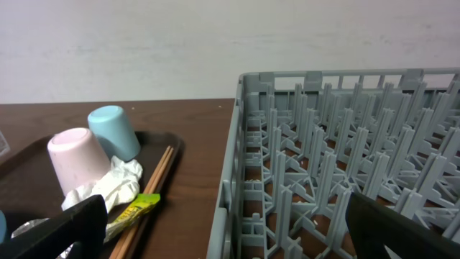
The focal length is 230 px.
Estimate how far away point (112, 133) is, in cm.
37.4
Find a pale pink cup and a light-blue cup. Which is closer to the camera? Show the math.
Pale pink cup: pixel (80, 161), depth ~ 30.9 cm
Light-blue cup: pixel (111, 126), depth ~ 37.0 cm
Comparison: 30.9 < 37.0
Closer to the camera: pale pink cup
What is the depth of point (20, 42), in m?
0.584
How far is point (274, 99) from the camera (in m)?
0.488
